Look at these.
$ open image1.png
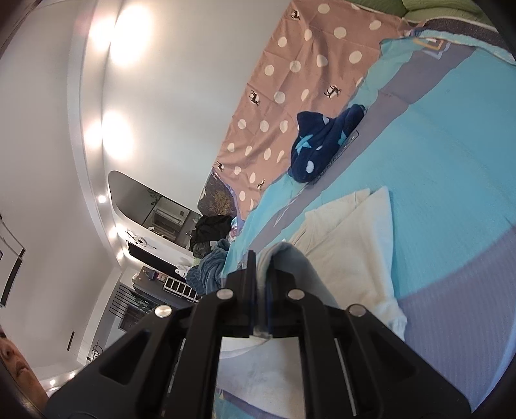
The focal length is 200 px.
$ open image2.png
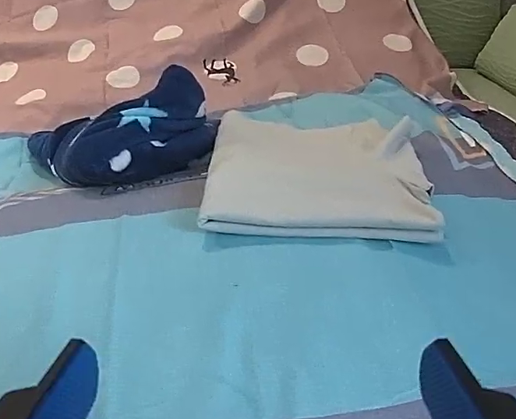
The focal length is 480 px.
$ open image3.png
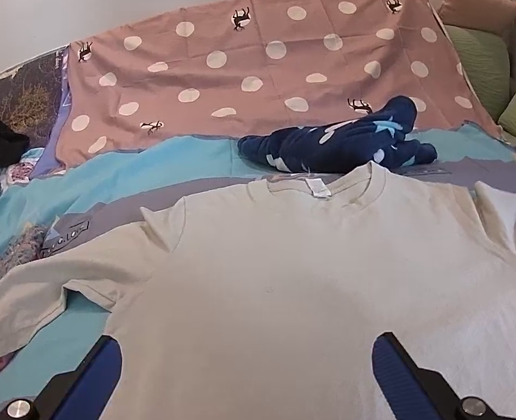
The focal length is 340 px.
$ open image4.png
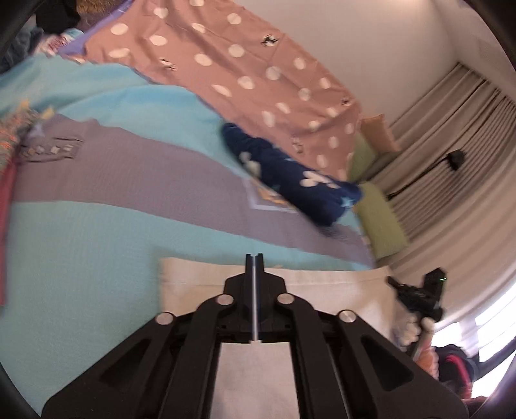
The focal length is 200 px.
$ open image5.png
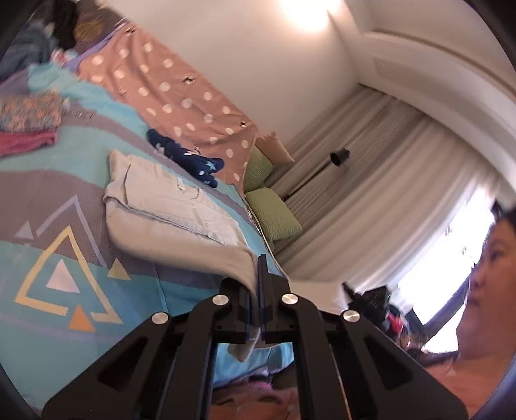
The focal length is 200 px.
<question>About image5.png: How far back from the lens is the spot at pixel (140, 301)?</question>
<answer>21.1 cm.</answer>
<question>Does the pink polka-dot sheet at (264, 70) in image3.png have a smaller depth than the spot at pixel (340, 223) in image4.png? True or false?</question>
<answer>False.</answer>
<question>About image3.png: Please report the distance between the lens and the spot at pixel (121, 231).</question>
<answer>42.2 cm.</answer>
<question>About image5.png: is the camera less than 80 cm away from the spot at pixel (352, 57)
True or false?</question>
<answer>False.</answer>
